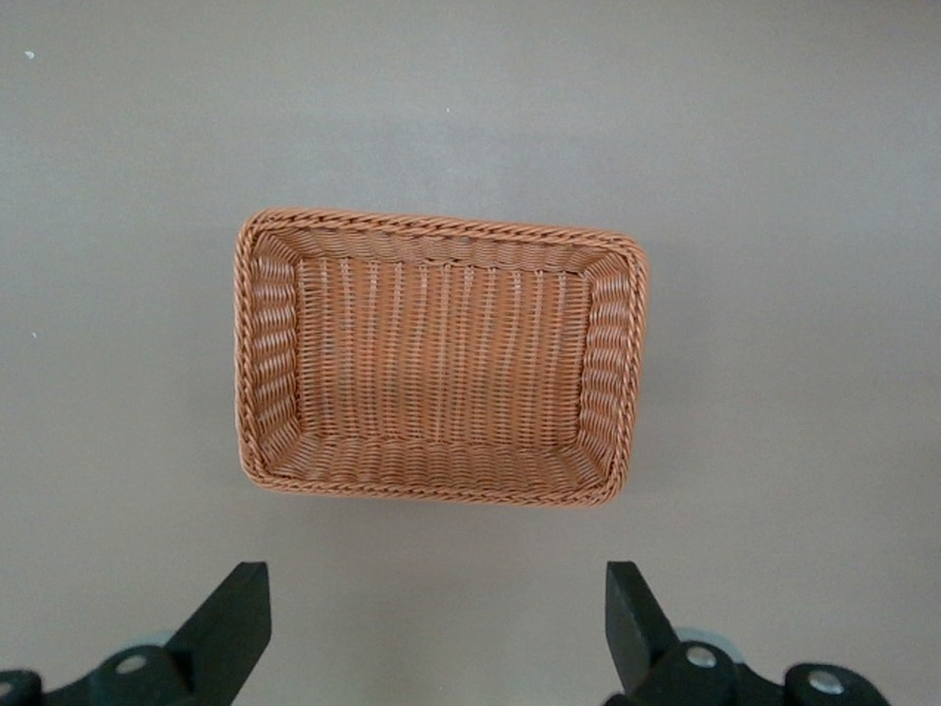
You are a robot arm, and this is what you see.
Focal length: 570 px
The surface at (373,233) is 4.8 cm above the tabletop.
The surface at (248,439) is 5.4 cm above the tabletop.
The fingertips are 38.1 cm off the tabletop.
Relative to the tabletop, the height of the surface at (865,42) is 0.0 cm.
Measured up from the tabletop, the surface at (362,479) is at 4.5 cm.
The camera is 53.4 cm above the tabletop.
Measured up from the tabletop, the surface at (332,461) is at 2.4 cm.
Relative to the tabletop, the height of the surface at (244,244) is 6.2 cm.
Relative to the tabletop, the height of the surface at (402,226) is 5.6 cm.
